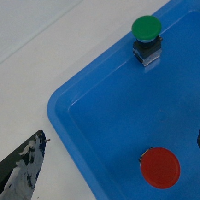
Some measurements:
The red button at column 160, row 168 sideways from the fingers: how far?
0.043 m right
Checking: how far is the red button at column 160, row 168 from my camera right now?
~0.181 m
